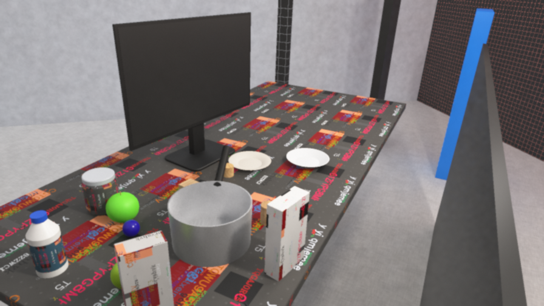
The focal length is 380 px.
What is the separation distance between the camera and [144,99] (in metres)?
1.11

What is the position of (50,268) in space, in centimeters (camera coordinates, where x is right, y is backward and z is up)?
(-47.6, -81.1, -24.8)

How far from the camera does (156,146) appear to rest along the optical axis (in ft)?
4.77

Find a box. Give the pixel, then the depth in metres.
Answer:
[285,232], 0.791 metres

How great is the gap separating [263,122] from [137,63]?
2.487ft

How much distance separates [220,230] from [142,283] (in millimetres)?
204

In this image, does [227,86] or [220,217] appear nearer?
[220,217]

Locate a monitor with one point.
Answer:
[183, 80]

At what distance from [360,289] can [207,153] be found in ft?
3.30

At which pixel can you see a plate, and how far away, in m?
[249, 160], 1.360 m

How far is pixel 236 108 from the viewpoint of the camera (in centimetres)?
148.7

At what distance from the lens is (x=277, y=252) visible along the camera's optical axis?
0.80 m

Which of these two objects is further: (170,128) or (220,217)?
(170,128)

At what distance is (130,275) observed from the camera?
0.65 m

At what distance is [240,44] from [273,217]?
32.62 inches

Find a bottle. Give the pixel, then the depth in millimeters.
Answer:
(46, 246), 788 millimeters

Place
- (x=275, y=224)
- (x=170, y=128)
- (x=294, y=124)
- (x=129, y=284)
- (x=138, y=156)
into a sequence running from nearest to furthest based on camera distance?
1. (x=129, y=284)
2. (x=275, y=224)
3. (x=170, y=128)
4. (x=138, y=156)
5. (x=294, y=124)

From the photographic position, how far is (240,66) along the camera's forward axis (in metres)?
1.44

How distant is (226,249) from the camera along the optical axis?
85.7 centimetres

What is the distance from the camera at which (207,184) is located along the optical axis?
99.3 centimetres

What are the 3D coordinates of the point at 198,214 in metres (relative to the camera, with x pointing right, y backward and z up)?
(-0.197, -1.018, -0.164)
